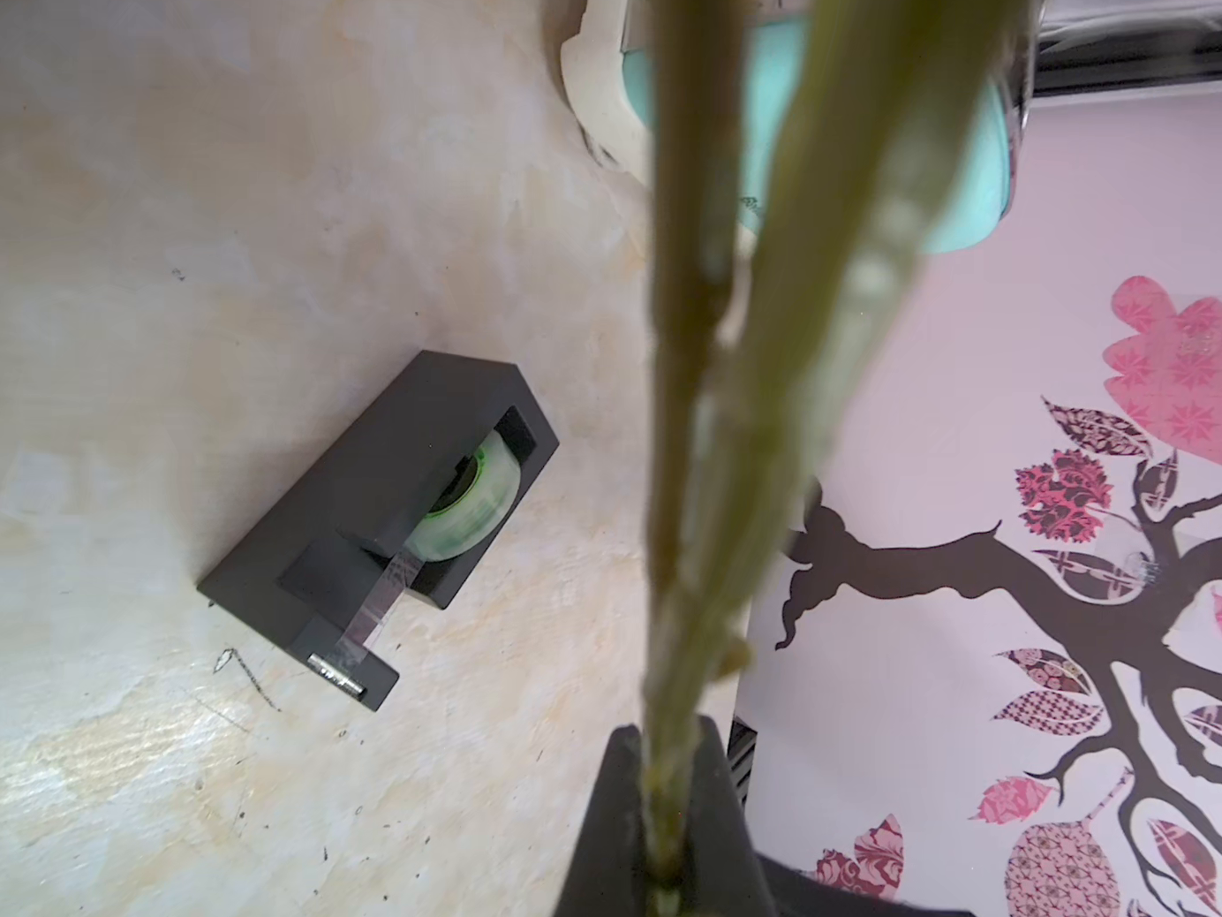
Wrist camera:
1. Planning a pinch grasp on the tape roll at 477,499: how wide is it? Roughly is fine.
0.02m
